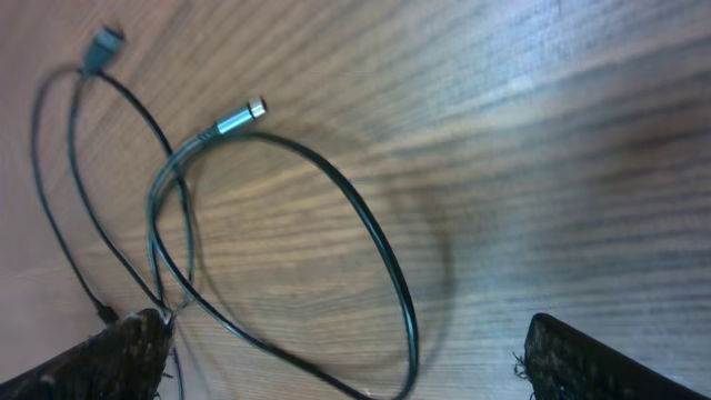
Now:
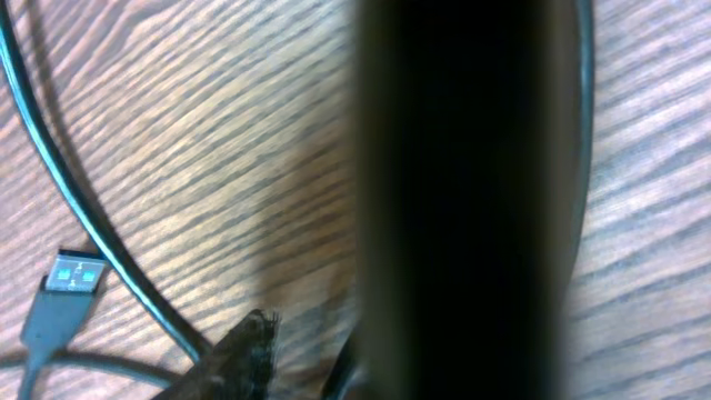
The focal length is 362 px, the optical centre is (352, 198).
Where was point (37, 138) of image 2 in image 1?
out of view
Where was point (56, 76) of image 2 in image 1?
out of view
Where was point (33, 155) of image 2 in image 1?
out of view
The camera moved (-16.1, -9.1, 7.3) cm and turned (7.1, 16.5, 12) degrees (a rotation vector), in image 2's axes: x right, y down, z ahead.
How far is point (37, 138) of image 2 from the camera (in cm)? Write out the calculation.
In image 1: out of view, so can't triangulate
Depth ≈ 10.4 cm
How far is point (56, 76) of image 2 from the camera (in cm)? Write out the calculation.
In image 1: out of view, so can't triangulate
Depth ≈ 10.2 cm
